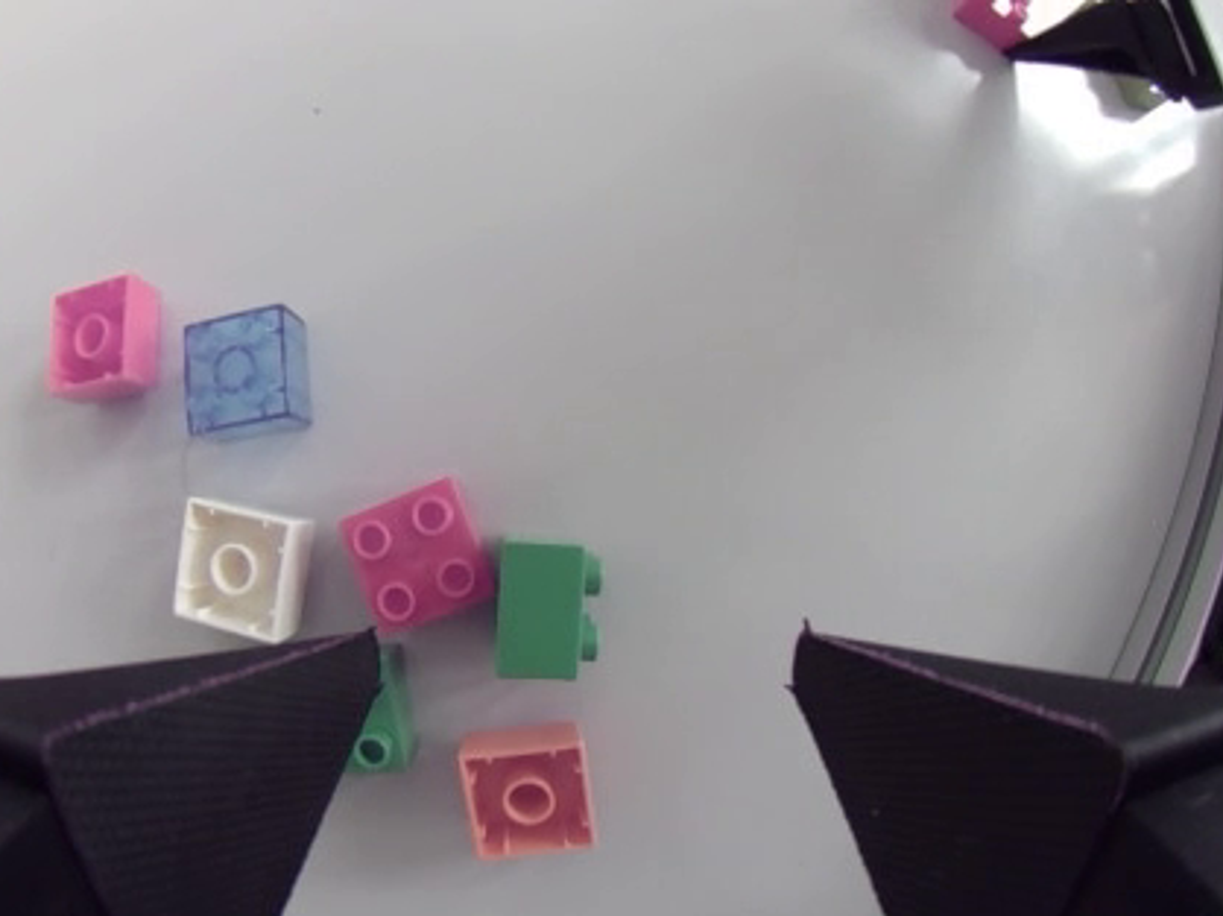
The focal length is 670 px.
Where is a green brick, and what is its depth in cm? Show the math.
Pixel: (542, 610)
Endpoints: (542, 676), (549, 542)
Size in pixels = √((549 - 542)² + (676 - 542)²) = 134 px
Actual size ≈ 3.1 cm
Depth = focal length × actual size / size in pixels = 670 × 3.1 / 134 = 15.5 cm
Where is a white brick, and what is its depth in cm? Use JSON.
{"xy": [241, 566], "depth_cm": 15.8}
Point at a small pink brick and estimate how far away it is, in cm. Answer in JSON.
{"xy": [106, 335], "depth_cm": 15.0}
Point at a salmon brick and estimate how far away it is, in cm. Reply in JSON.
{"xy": [525, 791], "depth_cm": 15.6}
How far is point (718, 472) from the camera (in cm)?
18.3
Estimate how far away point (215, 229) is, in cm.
17.6
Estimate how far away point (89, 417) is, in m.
0.170
